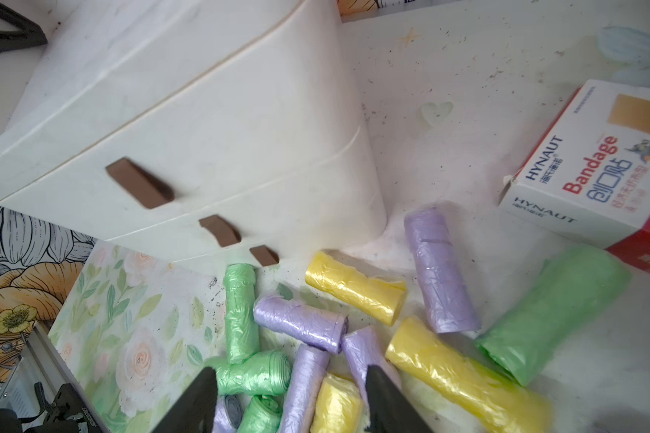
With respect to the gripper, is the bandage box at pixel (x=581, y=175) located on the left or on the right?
Right.
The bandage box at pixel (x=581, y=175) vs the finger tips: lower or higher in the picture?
Higher.
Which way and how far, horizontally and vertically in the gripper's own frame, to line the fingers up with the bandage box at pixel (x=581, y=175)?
Right by 0.218 meters / up by 0.040 meters.
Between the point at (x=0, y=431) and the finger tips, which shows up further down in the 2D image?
The point at (x=0, y=431).
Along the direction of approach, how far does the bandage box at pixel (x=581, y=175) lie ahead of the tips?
0.126 meters.
